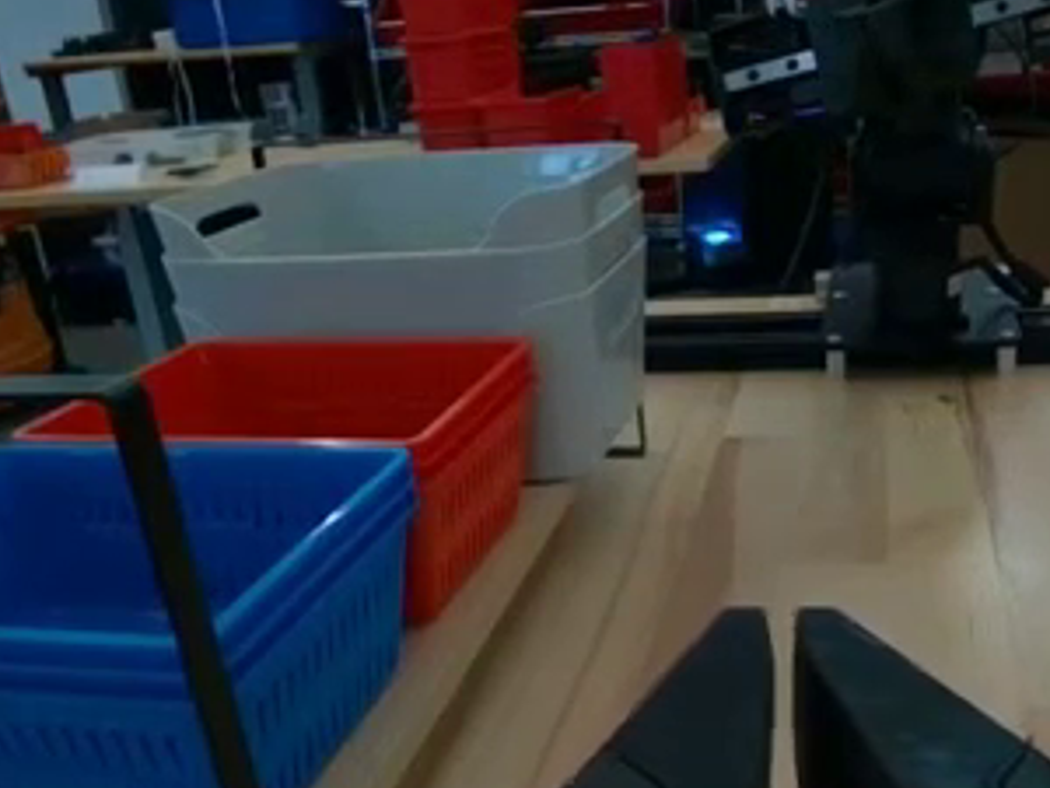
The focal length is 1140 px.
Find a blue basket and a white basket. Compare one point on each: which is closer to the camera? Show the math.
Blue basket: at (285, 8), depth ≈ 359.0 cm
White basket: at (519, 281), depth ≈ 45.4 cm
Comparison: 45.4 < 359.0
Answer: white basket
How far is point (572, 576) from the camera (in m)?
0.49
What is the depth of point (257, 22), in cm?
361.5
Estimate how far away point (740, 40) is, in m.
0.57
